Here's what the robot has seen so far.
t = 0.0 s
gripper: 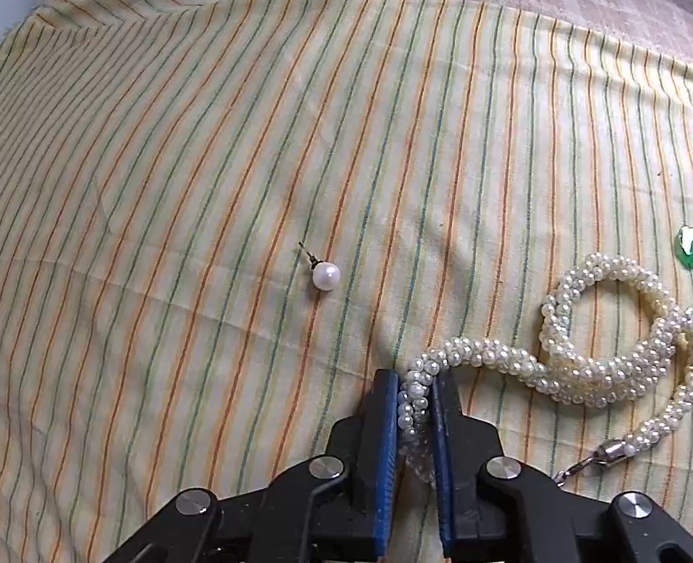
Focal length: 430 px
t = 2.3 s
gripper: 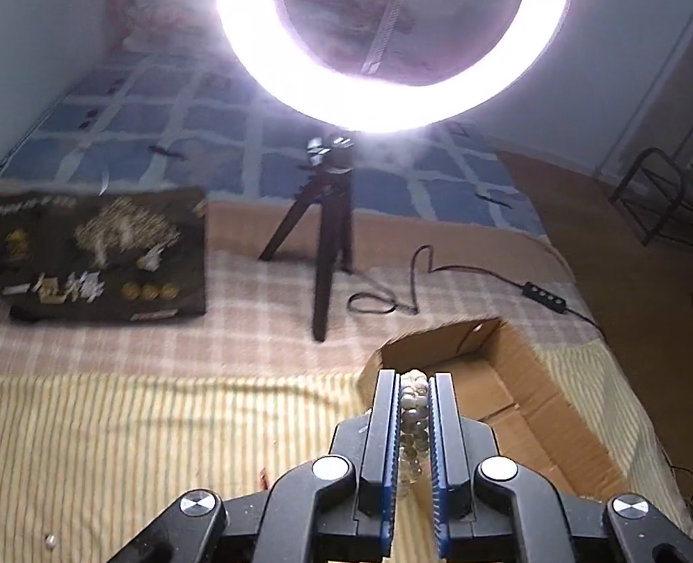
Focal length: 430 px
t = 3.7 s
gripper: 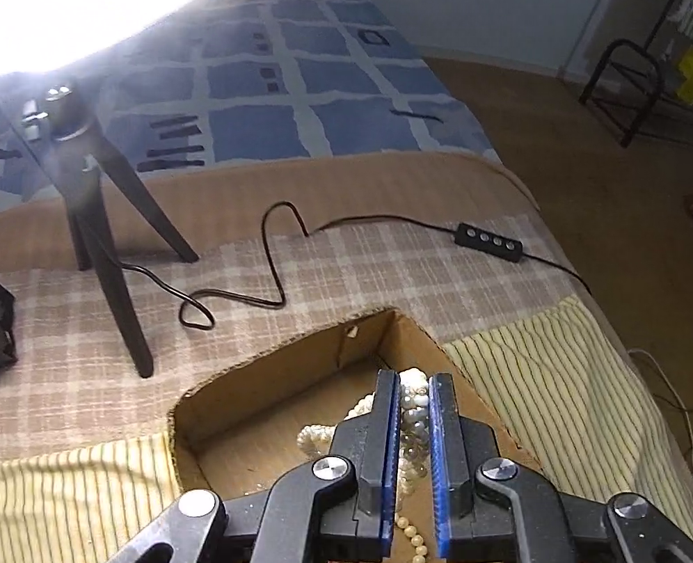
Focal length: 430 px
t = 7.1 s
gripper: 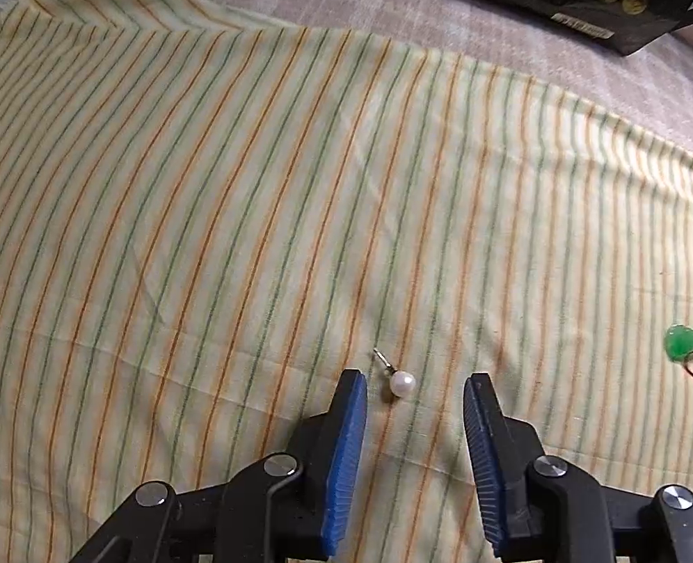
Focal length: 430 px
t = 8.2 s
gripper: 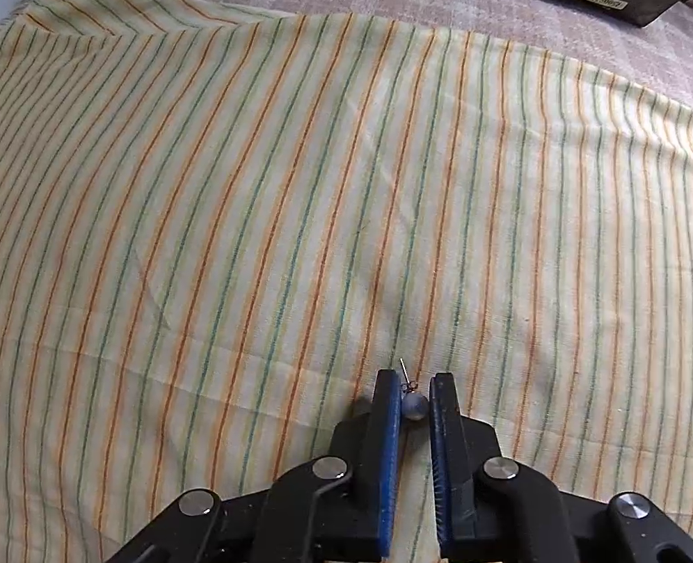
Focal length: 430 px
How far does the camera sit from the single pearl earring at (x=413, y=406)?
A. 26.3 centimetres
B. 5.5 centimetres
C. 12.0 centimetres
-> C. 12.0 centimetres
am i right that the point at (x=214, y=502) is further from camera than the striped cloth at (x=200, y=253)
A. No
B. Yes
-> A. No
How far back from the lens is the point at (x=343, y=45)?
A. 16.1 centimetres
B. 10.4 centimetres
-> A. 16.1 centimetres
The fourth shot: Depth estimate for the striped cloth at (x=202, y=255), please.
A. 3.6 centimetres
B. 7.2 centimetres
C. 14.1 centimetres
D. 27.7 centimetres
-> C. 14.1 centimetres
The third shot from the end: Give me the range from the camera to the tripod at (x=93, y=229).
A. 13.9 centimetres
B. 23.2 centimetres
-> B. 23.2 centimetres
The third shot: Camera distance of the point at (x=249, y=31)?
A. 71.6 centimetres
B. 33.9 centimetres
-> A. 71.6 centimetres
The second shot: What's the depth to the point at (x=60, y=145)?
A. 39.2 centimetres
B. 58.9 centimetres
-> B. 58.9 centimetres
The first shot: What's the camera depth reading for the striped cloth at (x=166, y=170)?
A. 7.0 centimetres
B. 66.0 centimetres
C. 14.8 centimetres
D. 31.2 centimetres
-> C. 14.8 centimetres
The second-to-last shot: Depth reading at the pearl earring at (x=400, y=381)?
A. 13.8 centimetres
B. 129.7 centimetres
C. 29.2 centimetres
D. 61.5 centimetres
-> A. 13.8 centimetres
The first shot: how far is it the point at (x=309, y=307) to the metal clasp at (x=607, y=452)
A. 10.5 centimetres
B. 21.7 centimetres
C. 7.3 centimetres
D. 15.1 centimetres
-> A. 10.5 centimetres
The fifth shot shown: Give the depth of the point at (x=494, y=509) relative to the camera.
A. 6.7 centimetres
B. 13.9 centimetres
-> A. 6.7 centimetres
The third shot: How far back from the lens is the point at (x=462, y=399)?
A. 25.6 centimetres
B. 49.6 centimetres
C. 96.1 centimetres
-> A. 25.6 centimetres
